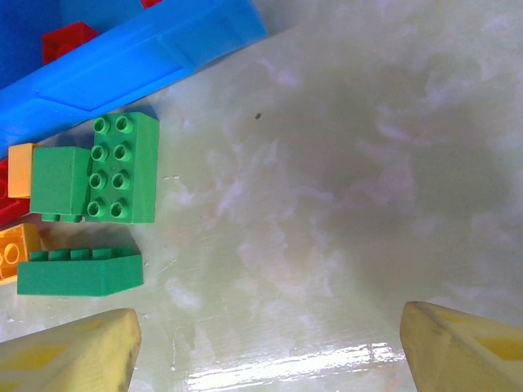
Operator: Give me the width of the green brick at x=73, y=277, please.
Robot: 0.025 meters
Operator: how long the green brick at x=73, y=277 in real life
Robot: 0.070 meters
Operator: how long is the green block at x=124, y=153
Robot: 0.062 meters
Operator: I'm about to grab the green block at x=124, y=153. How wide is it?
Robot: 0.036 meters
